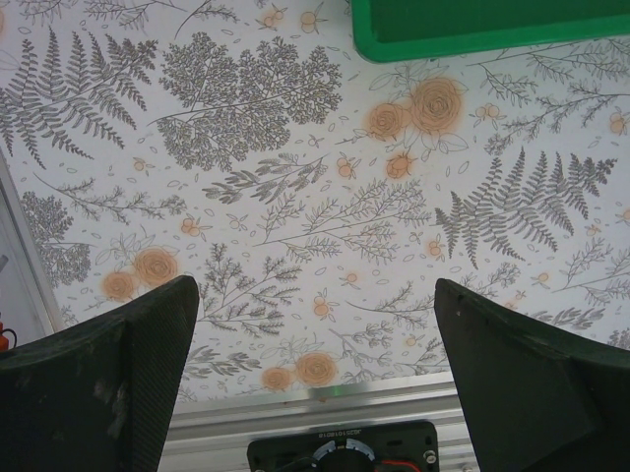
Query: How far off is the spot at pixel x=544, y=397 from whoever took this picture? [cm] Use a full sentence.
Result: Measured from the camera, the spot at pixel x=544, y=397 is 8.2 centimeters away.
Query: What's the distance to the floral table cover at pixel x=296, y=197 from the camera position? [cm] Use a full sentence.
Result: From the lens, the floral table cover at pixel x=296, y=197 is about 33.6 centimeters away.
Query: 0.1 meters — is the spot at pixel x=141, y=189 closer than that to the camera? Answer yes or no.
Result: no
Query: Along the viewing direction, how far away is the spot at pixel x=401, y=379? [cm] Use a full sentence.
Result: The camera is separated from the spot at pixel x=401, y=379 by 38.8 centimeters.
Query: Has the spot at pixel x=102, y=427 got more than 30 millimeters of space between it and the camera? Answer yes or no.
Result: yes
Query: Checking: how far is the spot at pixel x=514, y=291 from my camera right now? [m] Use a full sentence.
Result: From where the picture was taken, the spot at pixel x=514, y=291 is about 0.360 meters away.
